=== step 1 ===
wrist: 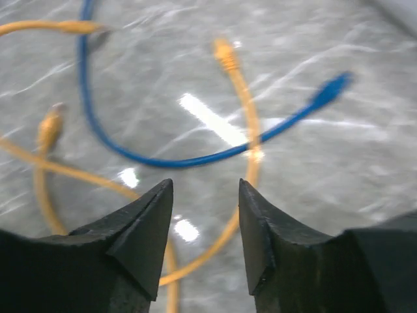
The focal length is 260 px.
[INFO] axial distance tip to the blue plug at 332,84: 103 millimeters.
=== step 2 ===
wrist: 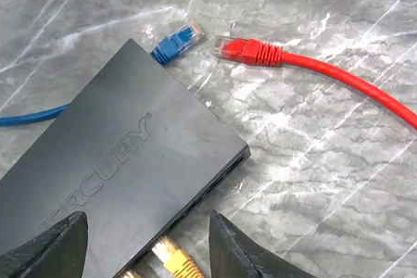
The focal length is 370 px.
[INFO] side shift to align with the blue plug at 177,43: Right 17 millimeters.
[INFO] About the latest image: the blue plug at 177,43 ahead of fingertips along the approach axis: 143 millimeters.
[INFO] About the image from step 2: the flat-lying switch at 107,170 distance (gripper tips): 76 millimeters.
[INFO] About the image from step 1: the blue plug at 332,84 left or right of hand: Right.
